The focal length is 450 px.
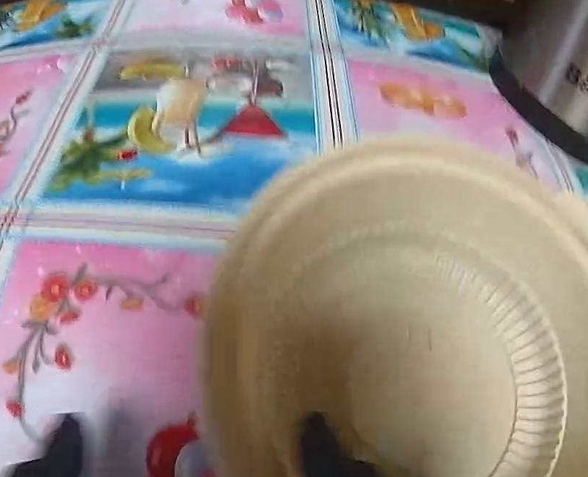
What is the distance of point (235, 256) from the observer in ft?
0.375

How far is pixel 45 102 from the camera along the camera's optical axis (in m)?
0.215

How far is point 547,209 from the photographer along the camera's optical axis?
0.148 meters

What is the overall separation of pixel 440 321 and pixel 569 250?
0.190ft

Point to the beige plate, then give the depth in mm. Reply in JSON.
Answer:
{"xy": [423, 337], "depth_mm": 159}

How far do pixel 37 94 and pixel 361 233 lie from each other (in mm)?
197

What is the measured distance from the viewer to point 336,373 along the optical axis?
5.77 inches

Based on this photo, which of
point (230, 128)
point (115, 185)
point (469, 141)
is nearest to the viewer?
point (115, 185)

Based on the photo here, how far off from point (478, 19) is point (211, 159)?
0.298 meters

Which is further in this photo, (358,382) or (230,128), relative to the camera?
(230,128)

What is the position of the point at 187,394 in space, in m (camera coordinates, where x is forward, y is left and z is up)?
(0.135, 0.034, -0.050)

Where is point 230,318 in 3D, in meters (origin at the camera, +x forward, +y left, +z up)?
(0.105, 0.015, -0.019)

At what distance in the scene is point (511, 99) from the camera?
26.2 cm

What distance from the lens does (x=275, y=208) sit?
0.127 metres

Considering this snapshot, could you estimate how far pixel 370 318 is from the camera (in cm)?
15.9

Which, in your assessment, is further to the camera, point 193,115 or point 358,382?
point 193,115

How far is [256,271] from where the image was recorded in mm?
115

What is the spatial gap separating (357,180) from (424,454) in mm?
93
